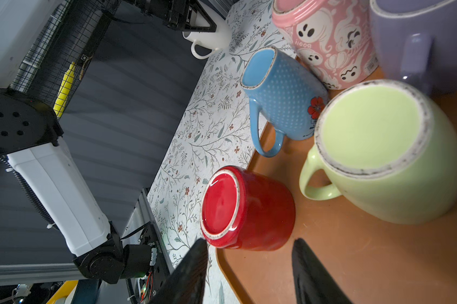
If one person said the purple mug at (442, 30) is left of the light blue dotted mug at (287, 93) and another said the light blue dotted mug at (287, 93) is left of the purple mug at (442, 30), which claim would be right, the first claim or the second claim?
the second claim

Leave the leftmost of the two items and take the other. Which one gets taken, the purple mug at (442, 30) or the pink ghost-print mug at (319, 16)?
the purple mug

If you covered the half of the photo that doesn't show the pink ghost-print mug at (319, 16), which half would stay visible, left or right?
right

